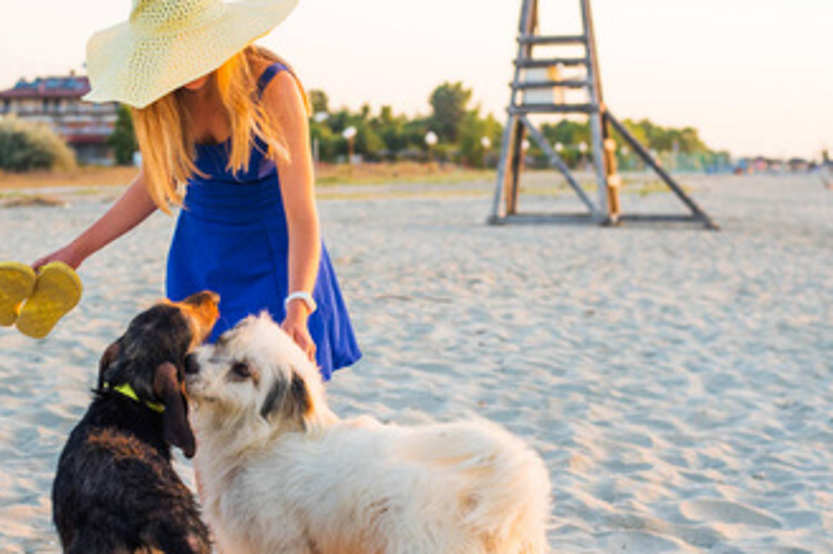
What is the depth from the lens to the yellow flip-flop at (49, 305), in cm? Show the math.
Opposite edges: (65, 263), (32, 338)
Actual span across the line of sight ≈ 28.2 cm
Span in the image = √((65 − 32)² + (338 − 263)²) = 82 px
Focal length ≈ 1090 px
Distance = focal length × actual span / span in the image = 1090 × 28.2 / 82 = 374.9 cm
